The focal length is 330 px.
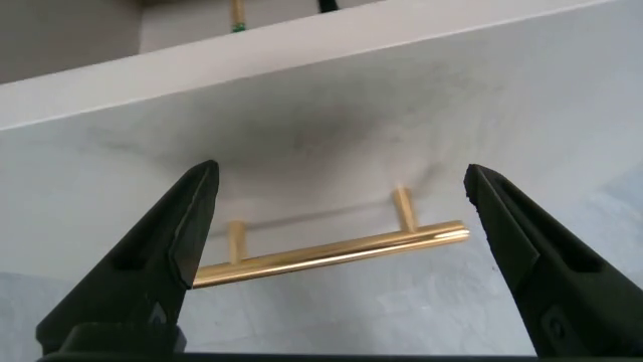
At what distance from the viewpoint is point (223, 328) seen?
60.2 cm

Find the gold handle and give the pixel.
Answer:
(332, 251)

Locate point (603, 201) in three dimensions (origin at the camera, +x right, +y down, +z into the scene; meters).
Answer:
(0.511, 0.039, 0.585)

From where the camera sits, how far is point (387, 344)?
0.556 metres

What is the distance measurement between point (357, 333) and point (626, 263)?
1.542 ft

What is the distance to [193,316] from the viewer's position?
2.021 feet

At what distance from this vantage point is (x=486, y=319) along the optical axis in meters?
0.550

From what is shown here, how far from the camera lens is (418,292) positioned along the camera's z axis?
0.572m

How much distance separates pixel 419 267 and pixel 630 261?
0.349 metres

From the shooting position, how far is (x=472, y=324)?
0.551m

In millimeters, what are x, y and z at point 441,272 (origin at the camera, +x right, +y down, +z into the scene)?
(215, 163, 578)

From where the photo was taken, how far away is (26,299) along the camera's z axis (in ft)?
2.338

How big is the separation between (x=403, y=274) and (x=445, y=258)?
0.264ft

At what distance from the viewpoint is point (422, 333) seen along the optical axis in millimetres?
555
